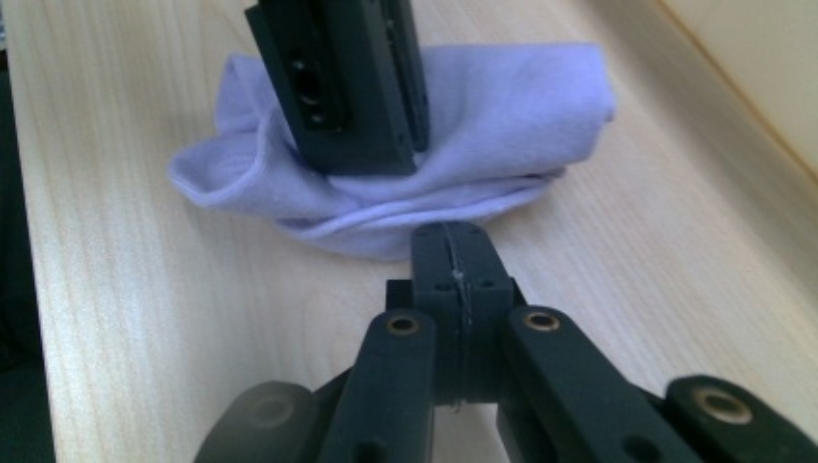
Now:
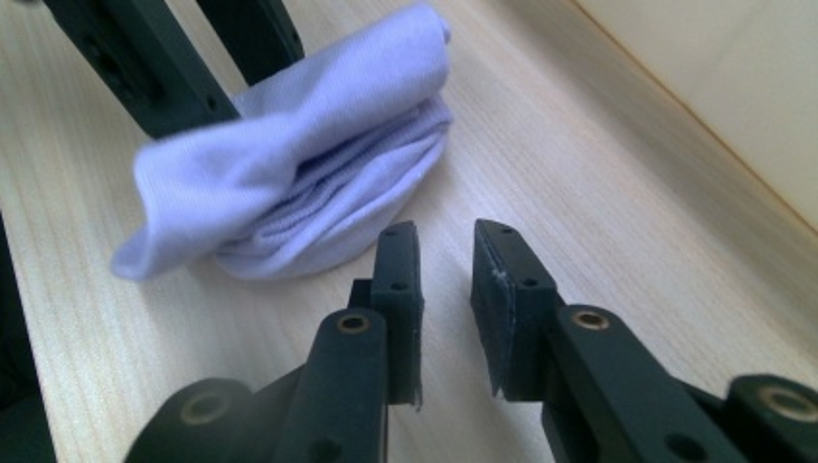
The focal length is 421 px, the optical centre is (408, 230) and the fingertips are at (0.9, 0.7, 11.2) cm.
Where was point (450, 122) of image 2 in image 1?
[558, 175]
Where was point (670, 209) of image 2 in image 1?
[786, 291]
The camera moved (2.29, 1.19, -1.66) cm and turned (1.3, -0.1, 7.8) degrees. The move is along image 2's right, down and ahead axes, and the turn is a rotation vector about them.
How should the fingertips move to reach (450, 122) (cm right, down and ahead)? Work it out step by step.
In image 1: (558, 175)
Lens distortion: small
Corrected for the turn = (558, 175) rotated by (-1.3, 0.1, -7.8) degrees = (550, 165)
Shift in x = 550 - 450 = 100 px
Pixels from centre = 550 - 408 = 142 px
Depth = (focal length × move right - pixels from centre × move ahead) / shift = (421 × 2.29 - 142 × (-1.66)) / 100 = (964.09 - (-235.72)) / 100 = 1199.81 / 100 = 12.0 cm
Right of the camera = (x - centre x) × depth / focal length = (450 - 408) × 12.0 / 421 = 1.2 cm
Down from the camera = (y - centre y) × depth / focal length = (122 - 230) × 12.0 / 421 = -3.1 cm
From the fingertips = (right, down, depth) - fingertips = (1.2, -3.1, 12.0) - (0.9, 0.7, 11.2) = (0.3, -3.8, 0.8) cm
Between the fingers? no
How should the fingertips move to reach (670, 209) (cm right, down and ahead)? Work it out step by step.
In image 1: (786, 291)
Lens distortion: small
Corrected for the turn = (786, 291) rotated by (-1.3, 0.1, -7.8) degrees = (794, 249)
Shift in x = 794 - 670 = 124 px
Pixels from centre = 794 - 408 = 386 px
Depth = (focal length × move right - pixels from centre × move ahead) / shift = (421 × 2.29 - 386 × (-1.66)) / 124 = (964.09 - (-640.76)) / 124 = 1604.85 / 124 = 12.9 cm
Right of the camera = (x - centre x) × depth / focal length = (670 - 408) × 12.9 / 421 = 8.0 cm
Down from the camera = (y - centre y) × depth / focal length = (209 - 230) × 12.9 / 421 = -0.6 cm
From the fingertips = (right, down, depth) - fingertips = (8.0, -0.6, 12.9) - (0.9, 0.7, 11.2) = (7.1, -1.3, 1.7) cm
Between the fingers? no
